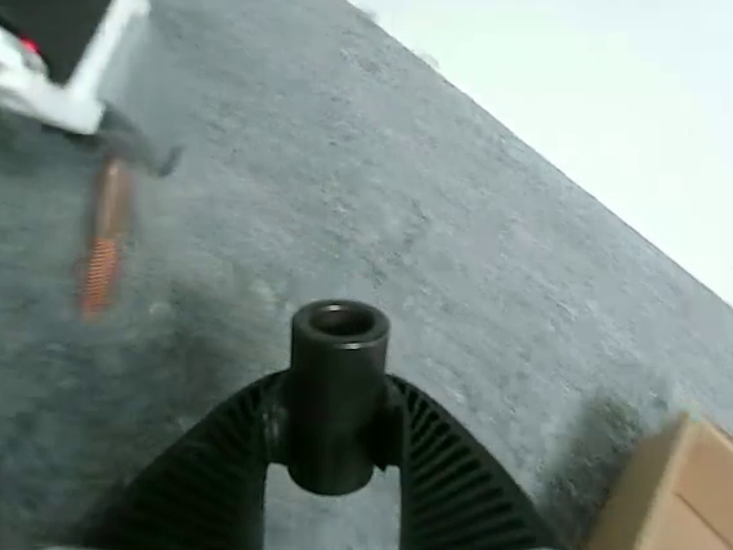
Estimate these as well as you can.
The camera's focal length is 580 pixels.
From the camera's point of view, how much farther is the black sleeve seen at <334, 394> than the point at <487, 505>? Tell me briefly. That's about 2.4 centimeters.
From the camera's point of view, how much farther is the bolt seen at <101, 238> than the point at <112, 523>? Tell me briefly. That's about 12.1 centimeters.
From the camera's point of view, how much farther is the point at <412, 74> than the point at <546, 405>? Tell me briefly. That's about 15.5 centimeters.
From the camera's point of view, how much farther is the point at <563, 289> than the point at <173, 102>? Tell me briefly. That's about 5.1 centimeters.
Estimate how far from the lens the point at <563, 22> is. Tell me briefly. Roughly 39.5 centimeters from the viewpoint.
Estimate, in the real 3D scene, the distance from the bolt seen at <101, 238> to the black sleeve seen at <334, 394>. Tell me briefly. My estimate is 12.5 centimeters.
